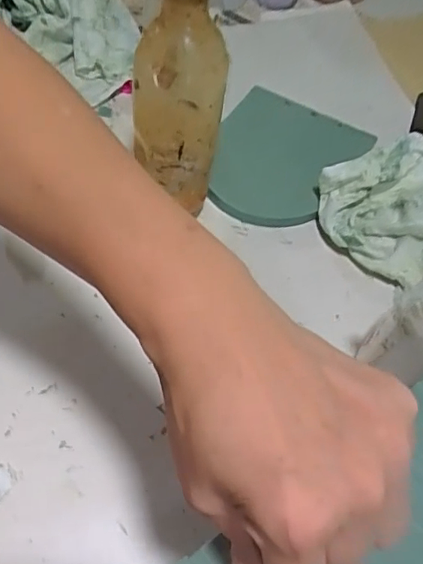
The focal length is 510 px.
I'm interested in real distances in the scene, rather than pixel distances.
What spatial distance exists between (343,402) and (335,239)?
1.158 feet

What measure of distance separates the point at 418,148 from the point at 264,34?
267 millimetres

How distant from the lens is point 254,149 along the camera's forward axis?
63.0cm

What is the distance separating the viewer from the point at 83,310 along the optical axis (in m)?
0.448

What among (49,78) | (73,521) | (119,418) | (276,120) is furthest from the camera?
(276,120)

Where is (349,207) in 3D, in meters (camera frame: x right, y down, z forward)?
(0.123, -0.062, 0.539)

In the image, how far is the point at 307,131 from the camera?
2.093 ft

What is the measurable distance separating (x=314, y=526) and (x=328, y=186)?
41.9 cm

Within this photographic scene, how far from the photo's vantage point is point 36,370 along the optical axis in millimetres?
406

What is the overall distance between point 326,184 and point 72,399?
314 millimetres

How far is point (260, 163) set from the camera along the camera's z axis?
63.0 cm

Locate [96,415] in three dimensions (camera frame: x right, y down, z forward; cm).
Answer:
(-9.2, 10.7, 39.2)

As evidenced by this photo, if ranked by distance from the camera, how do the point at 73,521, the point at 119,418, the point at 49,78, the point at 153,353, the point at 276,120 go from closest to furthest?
the point at 153,353
the point at 49,78
the point at 73,521
the point at 119,418
the point at 276,120

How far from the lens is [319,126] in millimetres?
639

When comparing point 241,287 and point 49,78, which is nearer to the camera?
point 241,287

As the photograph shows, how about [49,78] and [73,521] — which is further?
[73,521]

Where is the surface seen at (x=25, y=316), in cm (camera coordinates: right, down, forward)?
(-16.6, 3.1, 43.8)

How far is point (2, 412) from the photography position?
0.376 meters

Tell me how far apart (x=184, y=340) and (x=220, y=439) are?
3.9 cm

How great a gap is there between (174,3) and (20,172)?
22.7 centimetres

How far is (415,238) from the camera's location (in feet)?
1.743

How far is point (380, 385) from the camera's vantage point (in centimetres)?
19.4
